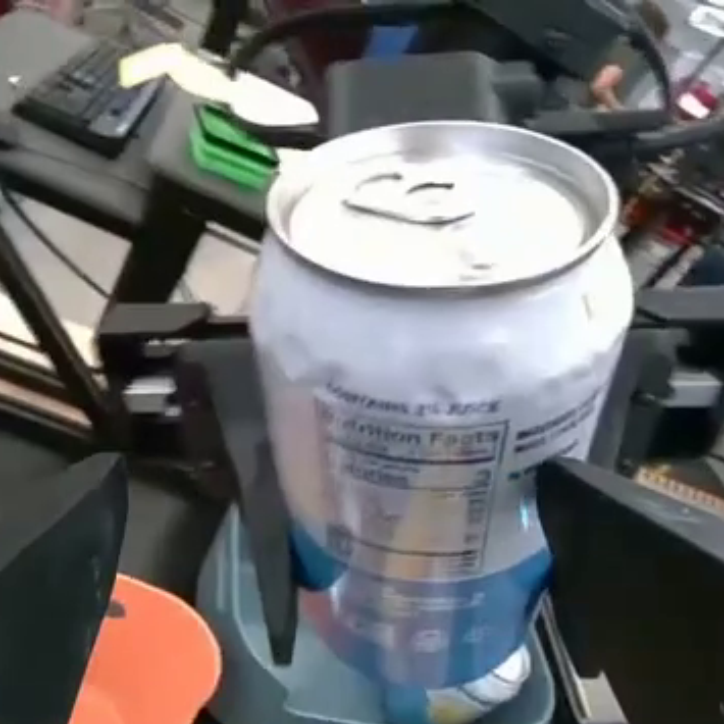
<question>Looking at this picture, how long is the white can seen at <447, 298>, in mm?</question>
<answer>116</answer>
